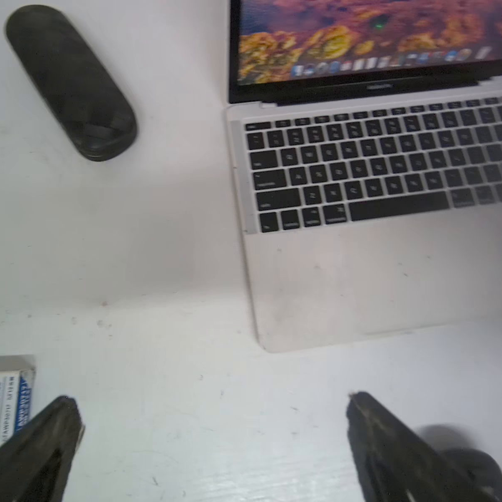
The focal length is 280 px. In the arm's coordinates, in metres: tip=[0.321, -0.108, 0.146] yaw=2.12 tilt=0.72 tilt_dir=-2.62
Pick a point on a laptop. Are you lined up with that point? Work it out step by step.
Laptop: at (383, 174)
Spot straight below the gripper: (211, 358)
Offset right in the image ≈ 0.157 m
Offset up in the image ≈ 0.150 m
Image right, in the arm's axes = (cos(yaw), sin(yaw)) = (cos(2.12), sin(2.12)) = (-0.522, 0.853)
Image up, in the arm's axes = (-sin(yaw), cos(yaw)) = (-0.853, -0.522)
Move = offset right × image right + offset up × image up = 0.157 × (-0.522, 0.853) + 0.150 × (-0.853, -0.522) = (-0.210, 0.056) m
New position = tip + move = (0.321, -0.108) + (-0.210, 0.056) = (0.111, -0.052) m
Distance to move = √((-0.210)² + 0.056²) = 0.217 m
Lined up (within 0.02 m)? 0.217 ≥ 0.02, so no
